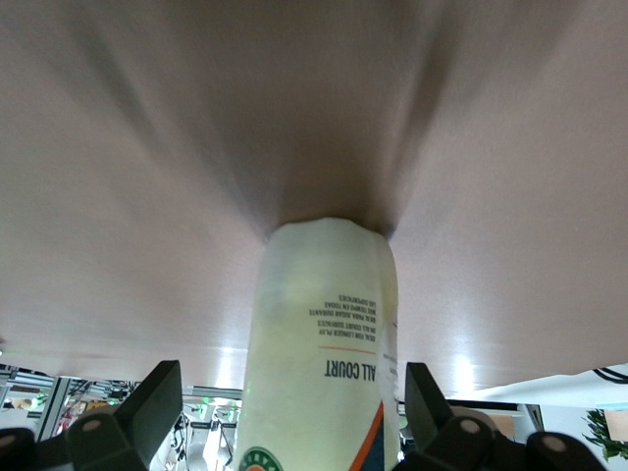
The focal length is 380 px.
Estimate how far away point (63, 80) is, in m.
0.122
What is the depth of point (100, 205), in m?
0.194
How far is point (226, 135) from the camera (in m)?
0.141
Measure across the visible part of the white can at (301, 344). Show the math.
True span ~ 6.6 cm
Opposite edges: (249, 344), (395, 344)
Apparent span = 395 - 249 = 146 px
